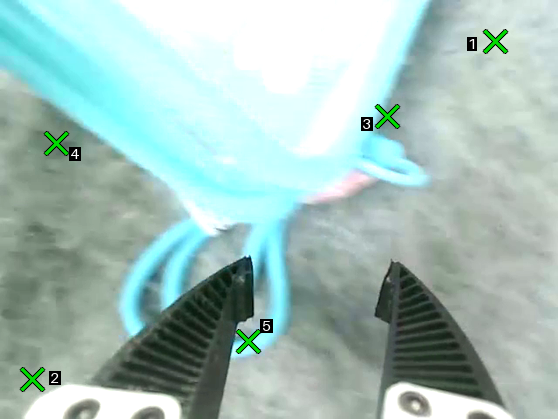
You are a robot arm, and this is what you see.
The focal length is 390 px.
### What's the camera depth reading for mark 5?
156 millimetres

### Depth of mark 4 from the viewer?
159 millimetres

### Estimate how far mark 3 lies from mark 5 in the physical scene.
111 millimetres

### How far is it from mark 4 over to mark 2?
93 millimetres

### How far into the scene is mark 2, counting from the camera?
152 millimetres

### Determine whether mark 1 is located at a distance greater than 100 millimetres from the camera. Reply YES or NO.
YES

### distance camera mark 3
172 millimetres

